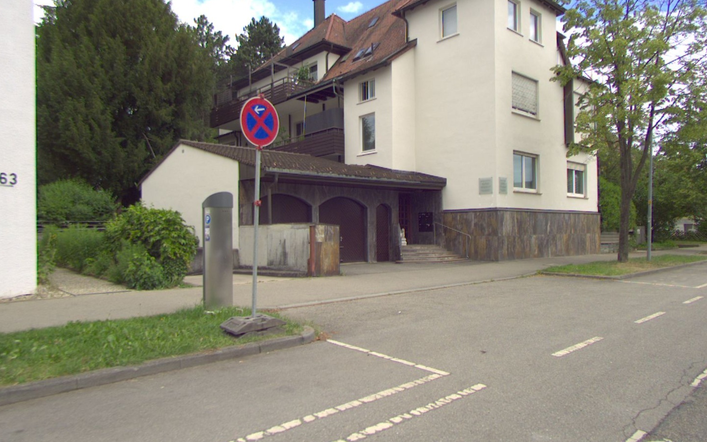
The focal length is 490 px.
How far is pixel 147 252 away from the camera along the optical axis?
1032 centimetres

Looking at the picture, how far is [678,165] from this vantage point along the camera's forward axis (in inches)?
1252

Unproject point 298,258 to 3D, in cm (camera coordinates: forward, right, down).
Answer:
(1341, -152, 101)

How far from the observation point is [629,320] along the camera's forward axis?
8083mm

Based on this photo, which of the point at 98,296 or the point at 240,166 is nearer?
the point at 98,296

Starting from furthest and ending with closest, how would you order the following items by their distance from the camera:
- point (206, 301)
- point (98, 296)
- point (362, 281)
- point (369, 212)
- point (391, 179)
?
1. point (369, 212)
2. point (391, 179)
3. point (362, 281)
4. point (98, 296)
5. point (206, 301)

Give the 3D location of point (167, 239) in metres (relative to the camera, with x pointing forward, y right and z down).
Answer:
(10.47, -4.06, 0.39)

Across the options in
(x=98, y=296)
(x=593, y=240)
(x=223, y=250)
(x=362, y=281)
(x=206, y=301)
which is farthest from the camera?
(x=593, y=240)

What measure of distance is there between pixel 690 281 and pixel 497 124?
8.14 m

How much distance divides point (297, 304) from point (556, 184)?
55.0 feet

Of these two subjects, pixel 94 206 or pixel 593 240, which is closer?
pixel 94 206

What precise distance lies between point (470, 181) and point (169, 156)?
12161 mm

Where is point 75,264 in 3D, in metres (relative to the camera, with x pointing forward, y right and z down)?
(12.87, -7.49, 1.13)

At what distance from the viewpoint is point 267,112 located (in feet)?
20.5

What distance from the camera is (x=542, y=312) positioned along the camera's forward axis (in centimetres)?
871

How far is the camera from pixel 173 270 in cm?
1053

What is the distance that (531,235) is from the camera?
2031 centimetres

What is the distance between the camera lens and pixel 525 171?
20.7 meters

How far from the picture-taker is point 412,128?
21729 millimetres

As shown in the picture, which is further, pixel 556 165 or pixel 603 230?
pixel 603 230

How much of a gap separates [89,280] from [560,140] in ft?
64.5

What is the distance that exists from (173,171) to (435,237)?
11081 millimetres

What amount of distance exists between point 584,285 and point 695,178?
2526 cm
